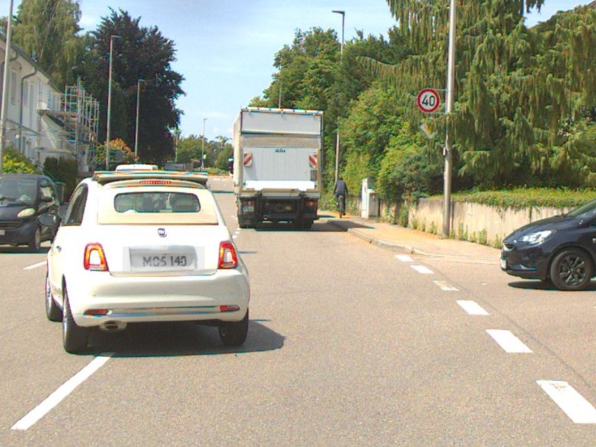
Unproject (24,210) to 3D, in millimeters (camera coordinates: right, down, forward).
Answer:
(-5622, -269, 24050)

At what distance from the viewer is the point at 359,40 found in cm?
6340

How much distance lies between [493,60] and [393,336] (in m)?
21.0

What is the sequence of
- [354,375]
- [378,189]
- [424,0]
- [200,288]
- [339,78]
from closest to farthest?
1. [354,375]
2. [200,288]
3. [424,0]
4. [378,189]
5. [339,78]

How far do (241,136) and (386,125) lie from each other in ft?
26.2

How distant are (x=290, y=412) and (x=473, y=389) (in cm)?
150

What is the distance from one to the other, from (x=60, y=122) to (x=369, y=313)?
61192 mm

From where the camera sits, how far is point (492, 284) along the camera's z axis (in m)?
17.2

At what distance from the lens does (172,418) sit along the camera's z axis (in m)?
7.46

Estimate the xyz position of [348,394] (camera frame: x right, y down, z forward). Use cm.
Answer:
(37, 117, 822)

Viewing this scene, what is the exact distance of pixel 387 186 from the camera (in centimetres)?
4027

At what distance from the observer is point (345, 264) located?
2110cm

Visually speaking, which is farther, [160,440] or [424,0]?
[424,0]

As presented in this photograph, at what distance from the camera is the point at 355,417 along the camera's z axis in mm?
7428

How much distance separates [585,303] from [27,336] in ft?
23.0

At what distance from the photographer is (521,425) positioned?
7.22 meters

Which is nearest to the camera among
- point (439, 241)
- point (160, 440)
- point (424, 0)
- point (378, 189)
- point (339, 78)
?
point (160, 440)

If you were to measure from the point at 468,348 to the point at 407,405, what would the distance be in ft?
8.66

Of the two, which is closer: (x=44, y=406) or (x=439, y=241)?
(x=44, y=406)

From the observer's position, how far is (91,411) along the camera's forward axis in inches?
303

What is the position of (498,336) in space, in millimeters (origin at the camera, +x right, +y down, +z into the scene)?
(1983, 1072, 11169)

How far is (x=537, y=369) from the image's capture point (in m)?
9.15
